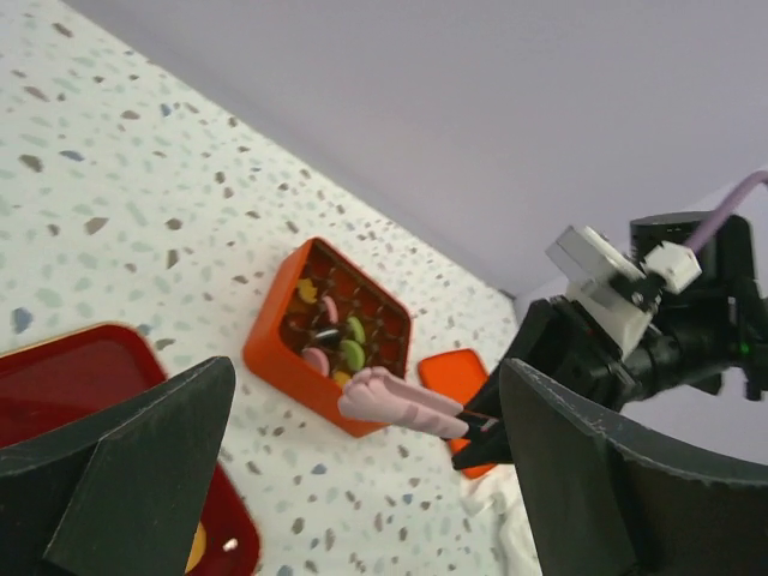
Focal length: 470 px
Measured sideways from the fingers, the position of the tray at (54, 378) is 24.7 cm to the left.
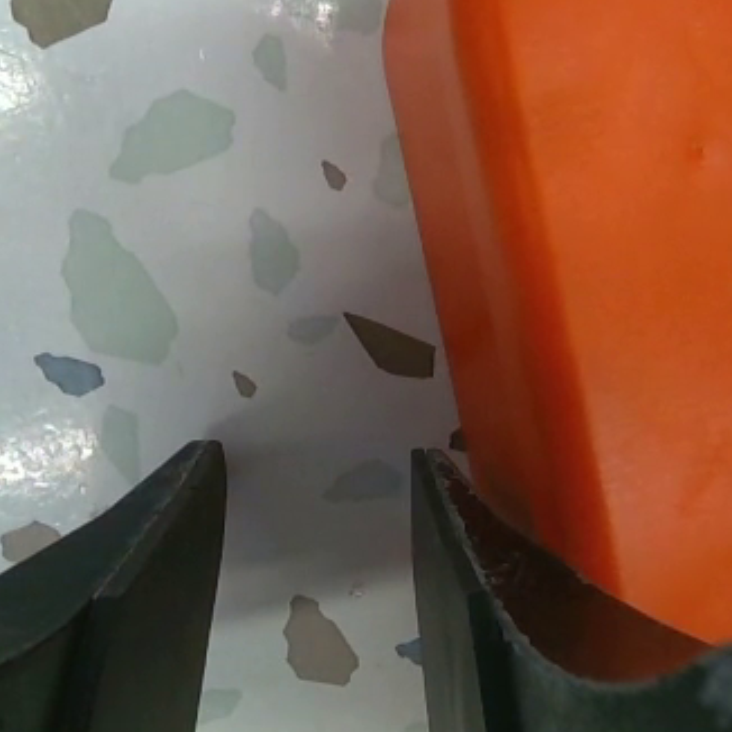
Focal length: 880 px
Measured sideways from the fingers, the position of the orange compartment box at (726, 46) is 4.1 cm to the right.
